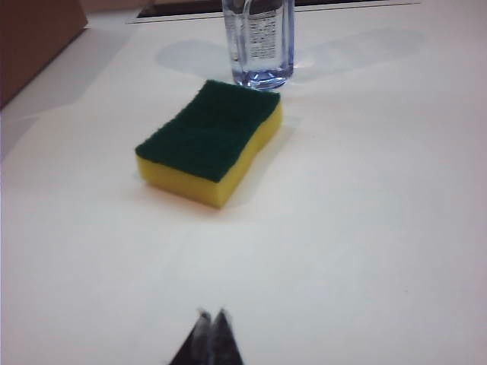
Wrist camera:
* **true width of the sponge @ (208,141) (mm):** 70
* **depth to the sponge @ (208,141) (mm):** 246
